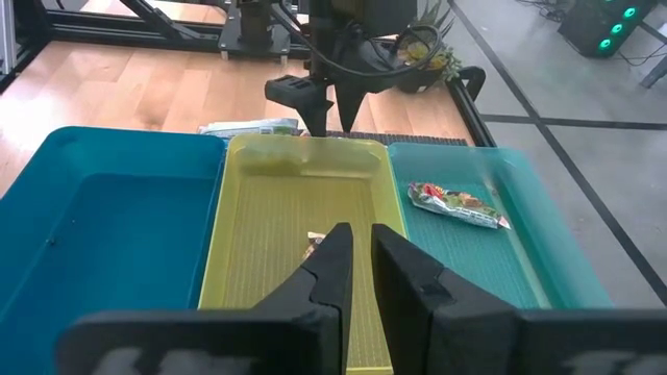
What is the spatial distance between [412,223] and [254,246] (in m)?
0.195

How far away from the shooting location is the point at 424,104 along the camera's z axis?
23.68 inches

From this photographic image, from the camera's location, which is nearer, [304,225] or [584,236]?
[304,225]

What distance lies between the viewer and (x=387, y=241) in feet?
0.298

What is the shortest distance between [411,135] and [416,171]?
10.6 cm

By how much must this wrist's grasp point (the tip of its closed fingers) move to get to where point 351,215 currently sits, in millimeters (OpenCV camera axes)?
(13, 16, 320)

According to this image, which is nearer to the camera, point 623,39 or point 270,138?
point 270,138

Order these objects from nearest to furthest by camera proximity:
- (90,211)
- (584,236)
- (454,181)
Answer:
(90,211)
(454,181)
(584,236)

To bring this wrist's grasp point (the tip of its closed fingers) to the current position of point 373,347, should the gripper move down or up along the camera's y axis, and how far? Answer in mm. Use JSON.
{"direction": "down", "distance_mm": 138}

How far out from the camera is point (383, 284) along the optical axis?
0.095m

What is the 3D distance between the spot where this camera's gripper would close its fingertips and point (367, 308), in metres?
0.272

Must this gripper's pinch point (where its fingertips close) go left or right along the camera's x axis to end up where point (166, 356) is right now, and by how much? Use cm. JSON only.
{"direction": "left", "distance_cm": 2.8}

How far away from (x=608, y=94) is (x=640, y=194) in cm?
104.3

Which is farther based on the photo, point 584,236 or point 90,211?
point 584,236

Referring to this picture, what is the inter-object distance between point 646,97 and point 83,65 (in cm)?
332.6

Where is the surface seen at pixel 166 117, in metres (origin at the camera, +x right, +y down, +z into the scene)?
(-0.248, -0.105, 0.503)

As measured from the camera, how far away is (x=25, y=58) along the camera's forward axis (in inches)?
21.55

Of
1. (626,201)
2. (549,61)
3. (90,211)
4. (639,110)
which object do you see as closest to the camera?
(90,211)

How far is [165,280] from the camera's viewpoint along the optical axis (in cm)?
34.7

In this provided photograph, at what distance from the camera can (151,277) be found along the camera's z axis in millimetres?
347

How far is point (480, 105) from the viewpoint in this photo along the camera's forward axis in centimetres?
211.6

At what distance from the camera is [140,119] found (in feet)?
1.618

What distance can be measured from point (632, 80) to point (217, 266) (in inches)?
135.56

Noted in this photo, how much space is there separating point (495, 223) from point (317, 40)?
0.999 ft

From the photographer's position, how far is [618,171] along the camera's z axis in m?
1.842

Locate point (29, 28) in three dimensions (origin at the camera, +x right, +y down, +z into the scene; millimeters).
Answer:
(-508, -266, 565)

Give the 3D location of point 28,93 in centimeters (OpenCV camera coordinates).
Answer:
(-45.2, -14.0, 50.0)
